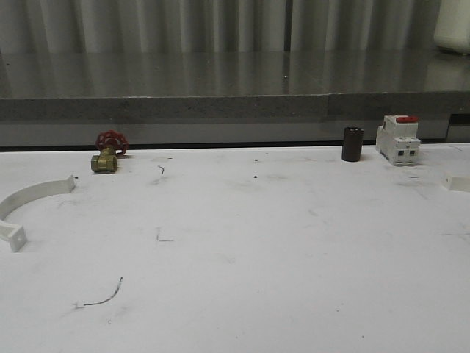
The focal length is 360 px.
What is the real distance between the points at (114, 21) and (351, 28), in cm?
81.0
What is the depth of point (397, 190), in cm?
50.7
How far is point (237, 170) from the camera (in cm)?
57.8
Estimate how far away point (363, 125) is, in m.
0.656
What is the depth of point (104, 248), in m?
0.393
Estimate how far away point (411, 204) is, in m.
0.469
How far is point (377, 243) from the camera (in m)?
0.396
